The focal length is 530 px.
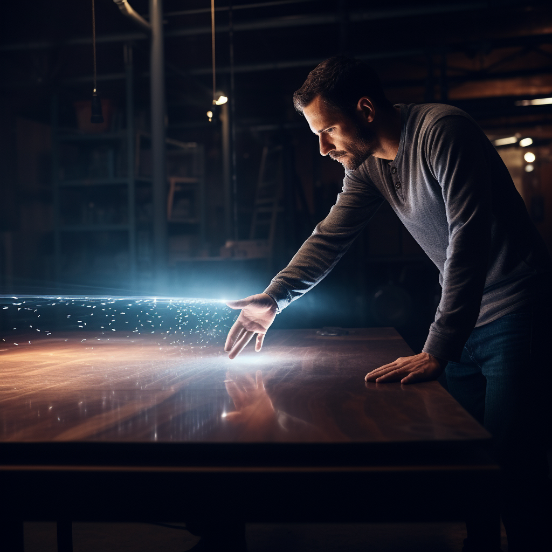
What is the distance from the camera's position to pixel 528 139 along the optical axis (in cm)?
1044

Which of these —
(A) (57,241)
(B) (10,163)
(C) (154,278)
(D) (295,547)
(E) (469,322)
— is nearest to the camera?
(E) (469,322)

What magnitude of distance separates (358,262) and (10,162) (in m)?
5.27

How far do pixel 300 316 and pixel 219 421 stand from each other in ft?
16.2

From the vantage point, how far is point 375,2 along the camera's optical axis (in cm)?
668

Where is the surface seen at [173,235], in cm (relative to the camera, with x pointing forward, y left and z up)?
(786, 152, 60)

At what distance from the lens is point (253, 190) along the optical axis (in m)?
11.1

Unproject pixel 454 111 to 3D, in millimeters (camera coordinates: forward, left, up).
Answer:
(1449, -487, 449)

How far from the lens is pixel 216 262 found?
5602 mm

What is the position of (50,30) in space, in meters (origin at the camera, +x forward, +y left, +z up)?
(6.78, 2.88, 3.14)

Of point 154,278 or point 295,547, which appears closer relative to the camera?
point 295,547

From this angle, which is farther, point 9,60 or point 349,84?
point 9,60

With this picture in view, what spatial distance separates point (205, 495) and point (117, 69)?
8.85m

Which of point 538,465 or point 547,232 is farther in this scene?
point 547,232

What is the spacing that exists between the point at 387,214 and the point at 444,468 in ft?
22.2

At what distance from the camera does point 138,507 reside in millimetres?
758

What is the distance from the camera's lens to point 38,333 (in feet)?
8.59

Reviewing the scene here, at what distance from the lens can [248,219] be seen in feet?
35.5

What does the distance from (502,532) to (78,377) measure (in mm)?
2189

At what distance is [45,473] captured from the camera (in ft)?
2.52

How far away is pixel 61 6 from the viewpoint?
247 inches

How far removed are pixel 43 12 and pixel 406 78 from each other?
6.46 meters

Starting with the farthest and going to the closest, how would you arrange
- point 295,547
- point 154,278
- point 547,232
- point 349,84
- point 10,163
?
point 547,232
point 10,163
point 154,278
point 295,547
point 349,84
